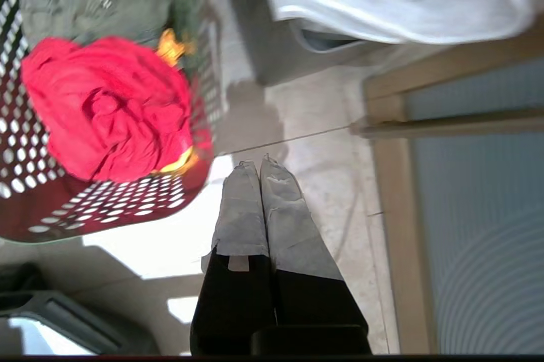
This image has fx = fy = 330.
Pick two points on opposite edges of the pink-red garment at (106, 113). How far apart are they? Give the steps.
Real span ≈ 21.8 cm
Opposite edges: (106, 38), (107, 179)
Span in pixels = sqrt((107 - 106)^2 + (179 - 38)^2) = 141 px
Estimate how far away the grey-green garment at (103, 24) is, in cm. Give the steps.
Real span ≈ 20.7 cm
Opposite edges: (22, 24), (165, 24)
Span in pixels = 165 - 22 = 143 px
Depth = focal length * real span / span in pixels = 330 * 20.7 / 143 = 47.8 cm
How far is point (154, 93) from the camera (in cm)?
48.2
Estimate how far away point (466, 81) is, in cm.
43.4
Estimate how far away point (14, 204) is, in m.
0.38
